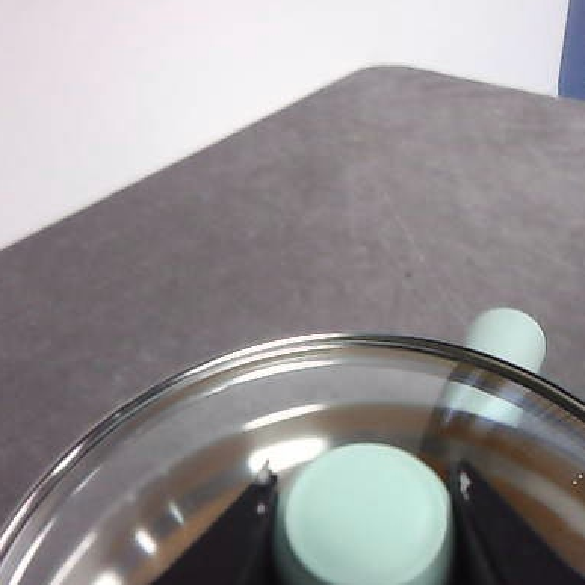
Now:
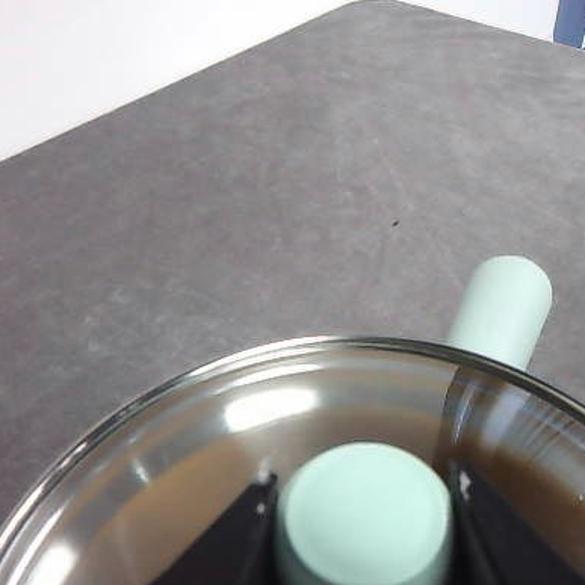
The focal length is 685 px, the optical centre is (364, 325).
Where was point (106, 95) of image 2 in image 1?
[131, 168]
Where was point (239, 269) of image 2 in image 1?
[259, 325]
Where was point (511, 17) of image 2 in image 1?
[515, 73]
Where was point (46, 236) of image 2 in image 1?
[77, 301]
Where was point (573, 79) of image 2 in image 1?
[575, 130]
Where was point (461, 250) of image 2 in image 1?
[472, 297]
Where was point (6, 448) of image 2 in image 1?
hidden
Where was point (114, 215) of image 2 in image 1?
[140, 279]
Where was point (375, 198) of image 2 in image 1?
[387, 252]
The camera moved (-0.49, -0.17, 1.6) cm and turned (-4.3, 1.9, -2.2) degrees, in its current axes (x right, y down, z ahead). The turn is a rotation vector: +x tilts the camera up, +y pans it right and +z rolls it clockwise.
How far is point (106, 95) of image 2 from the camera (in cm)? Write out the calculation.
In image 1: (131, 168)
Lens distortion: small
Corrected for the turn = (131, 168) rotated by (4.3, -1.9, 2.2) degrees = (108, 101)
Shift in y = 101 - 95 = 6 px, too small to triangulate
Estimated depth ≈ 58.7 cm
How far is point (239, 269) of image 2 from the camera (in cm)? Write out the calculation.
In image 1: (259, 325)
Lens distortion: small
Corrected for the turn = (259, 325) rotated by (4.3, -1.9, 2.2) degrees = (236, 269)
Shift in x = 236 - 239 = -3 px, too small to triangulate
Estimated depth ≈ 44.4 cm
